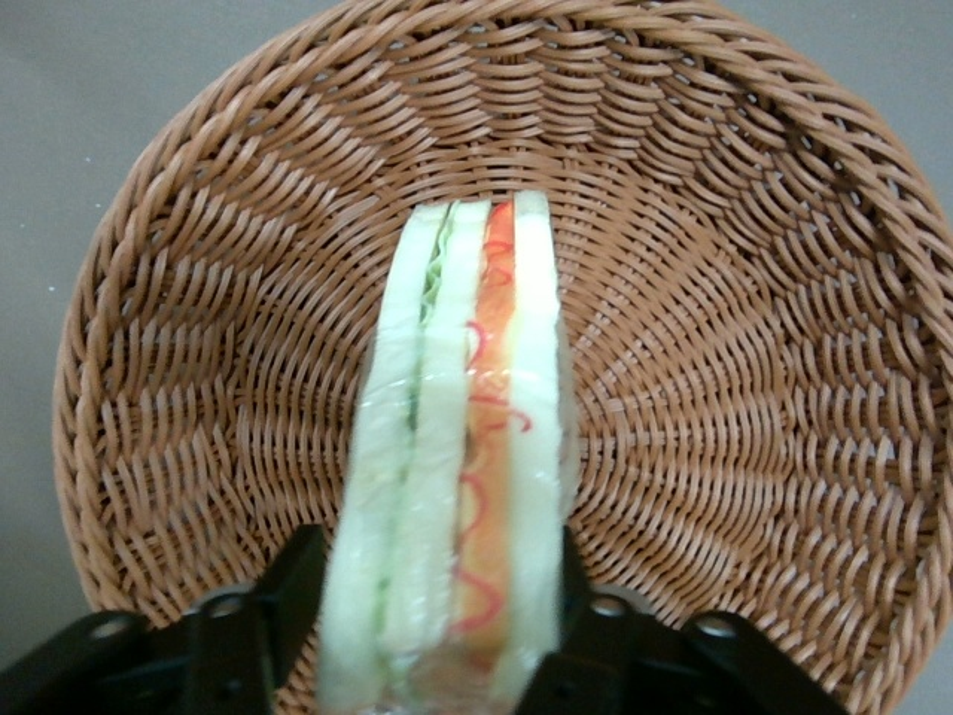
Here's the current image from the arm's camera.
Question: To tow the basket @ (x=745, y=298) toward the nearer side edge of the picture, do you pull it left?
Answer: No

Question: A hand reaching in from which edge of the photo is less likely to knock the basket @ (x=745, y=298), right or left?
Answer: Left

